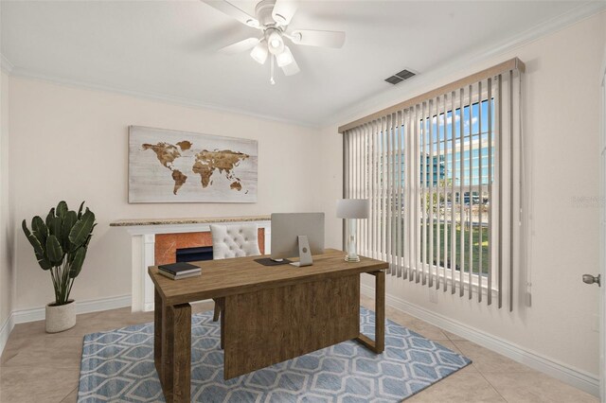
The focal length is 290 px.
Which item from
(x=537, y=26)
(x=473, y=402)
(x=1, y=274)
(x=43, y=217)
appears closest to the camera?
(x=473, y=402)

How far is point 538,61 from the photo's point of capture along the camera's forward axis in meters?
2.24

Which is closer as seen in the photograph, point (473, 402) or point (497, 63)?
point (473, 402)

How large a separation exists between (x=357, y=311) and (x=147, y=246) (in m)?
2.50

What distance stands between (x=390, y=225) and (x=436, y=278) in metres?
0.80

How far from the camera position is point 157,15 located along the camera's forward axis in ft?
6.82

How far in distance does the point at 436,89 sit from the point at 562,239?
5.52 ft

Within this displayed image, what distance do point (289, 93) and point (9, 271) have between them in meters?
3.51

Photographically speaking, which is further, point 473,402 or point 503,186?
point 503,186

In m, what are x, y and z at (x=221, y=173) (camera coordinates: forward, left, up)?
(4.06, 1.16, 0.39)

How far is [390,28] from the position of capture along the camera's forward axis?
2219 millimetres

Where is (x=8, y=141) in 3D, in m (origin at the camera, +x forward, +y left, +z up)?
(2.92, 2.99, 0.61)

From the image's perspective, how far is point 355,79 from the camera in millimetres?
3168

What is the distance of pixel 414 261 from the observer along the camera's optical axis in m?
3.22

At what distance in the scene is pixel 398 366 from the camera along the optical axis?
87.6 inches

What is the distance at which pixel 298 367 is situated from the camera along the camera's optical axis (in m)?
2.21

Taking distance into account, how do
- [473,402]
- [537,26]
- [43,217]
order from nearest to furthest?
1. [473,402]
2. [537,26]
3. [43,217]

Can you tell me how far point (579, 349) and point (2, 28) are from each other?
4.91 metres

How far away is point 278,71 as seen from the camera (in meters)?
2.98

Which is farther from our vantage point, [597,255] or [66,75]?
[66,75]

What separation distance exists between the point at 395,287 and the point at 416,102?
84.0 inches

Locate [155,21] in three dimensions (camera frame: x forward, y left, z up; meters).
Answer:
(2.14, 1.10, 1.34)

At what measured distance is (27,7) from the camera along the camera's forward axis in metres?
2.00
